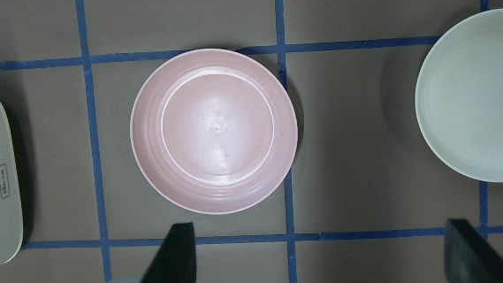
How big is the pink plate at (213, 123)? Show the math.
Physical size ~ 20.5 cm
Edges: (130, 131), (297, 131)
Size in pixels = 297 - 130 = 167 px
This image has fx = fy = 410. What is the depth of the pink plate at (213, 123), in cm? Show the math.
Depth = focal length * physical size / size in pixels = 410 * 20.5 / 167 = 50.3 cm
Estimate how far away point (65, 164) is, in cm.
52.6
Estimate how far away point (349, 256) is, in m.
0.525
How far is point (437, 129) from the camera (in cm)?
49.4
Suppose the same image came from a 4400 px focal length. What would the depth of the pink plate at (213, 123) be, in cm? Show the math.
Depth = focal length * physical size / size in pixels = 4400 * 20.5 / 167 = 540.1 cm
